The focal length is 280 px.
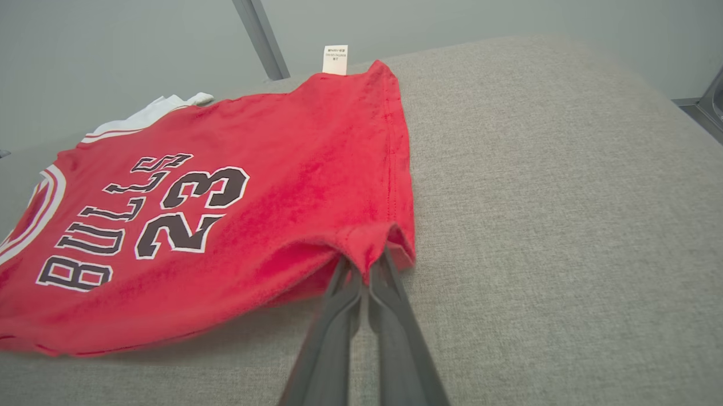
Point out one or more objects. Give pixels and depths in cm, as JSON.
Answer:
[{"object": "jersey", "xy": [281, 185], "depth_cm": 21.5}]

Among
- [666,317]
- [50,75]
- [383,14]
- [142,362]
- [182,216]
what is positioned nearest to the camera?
[666,317]

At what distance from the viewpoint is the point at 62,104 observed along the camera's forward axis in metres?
0.741

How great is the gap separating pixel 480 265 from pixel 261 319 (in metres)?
0.131

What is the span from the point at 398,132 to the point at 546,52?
0.687ft

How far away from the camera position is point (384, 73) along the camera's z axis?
299mm

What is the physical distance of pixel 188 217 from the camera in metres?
0.215

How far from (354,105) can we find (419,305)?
0.187 meters

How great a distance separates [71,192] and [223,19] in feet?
1.627

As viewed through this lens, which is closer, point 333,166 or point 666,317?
point 666,317

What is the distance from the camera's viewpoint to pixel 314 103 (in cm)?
28.5

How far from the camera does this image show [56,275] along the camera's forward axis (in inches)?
7.80

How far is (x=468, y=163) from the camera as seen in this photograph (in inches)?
8.34

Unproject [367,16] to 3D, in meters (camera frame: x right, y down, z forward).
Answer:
(0.011, -0.364, 0.575)

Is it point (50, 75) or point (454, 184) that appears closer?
point (454, 184)

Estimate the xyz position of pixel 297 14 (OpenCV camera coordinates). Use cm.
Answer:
(-12.6, -37.3, 58.1)

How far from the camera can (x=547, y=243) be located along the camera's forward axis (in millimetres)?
161

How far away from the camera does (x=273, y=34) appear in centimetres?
61.2
